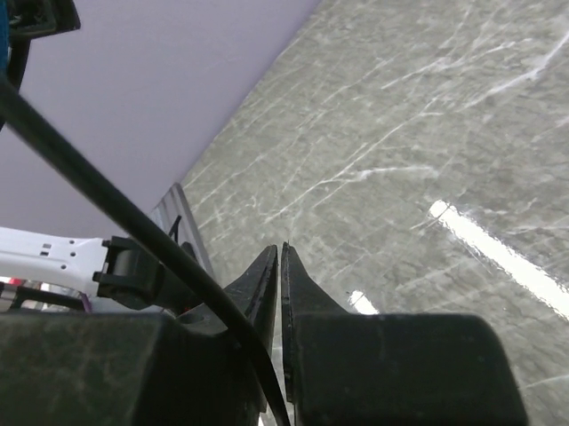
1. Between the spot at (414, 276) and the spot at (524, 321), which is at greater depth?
The spot at (414, 276).
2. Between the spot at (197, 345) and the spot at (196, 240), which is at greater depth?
The spot at (196, 240).
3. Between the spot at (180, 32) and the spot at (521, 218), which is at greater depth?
The spot at (180, 32).
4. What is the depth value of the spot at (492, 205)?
12 inches.
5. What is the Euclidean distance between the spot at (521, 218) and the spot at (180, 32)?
24 inches.
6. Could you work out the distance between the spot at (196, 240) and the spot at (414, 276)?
16 inches.
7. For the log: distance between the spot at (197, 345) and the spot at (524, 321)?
12 inches.
